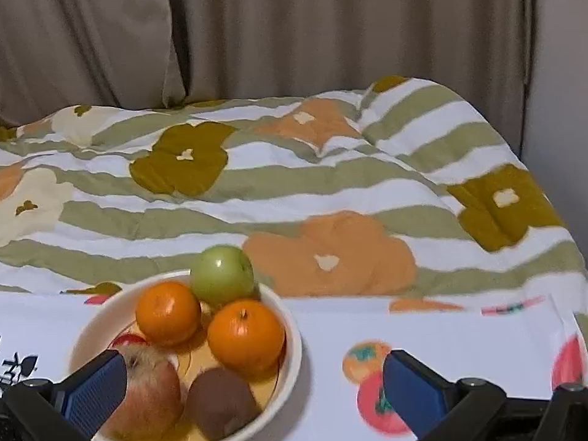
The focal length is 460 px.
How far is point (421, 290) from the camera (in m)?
0.66
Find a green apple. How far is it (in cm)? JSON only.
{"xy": [221, 276], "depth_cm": 38.0}
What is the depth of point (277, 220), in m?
0.84
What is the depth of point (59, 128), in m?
1.34
